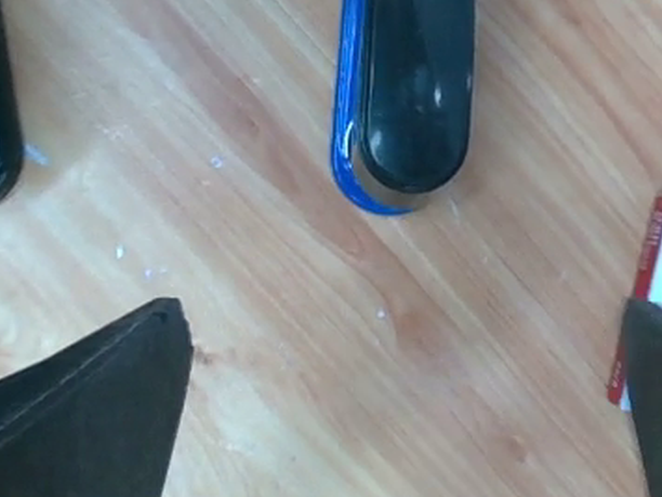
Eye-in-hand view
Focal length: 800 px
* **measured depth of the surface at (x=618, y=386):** 10 inches
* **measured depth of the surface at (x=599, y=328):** 10 inches
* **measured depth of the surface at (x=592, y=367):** 10 inches
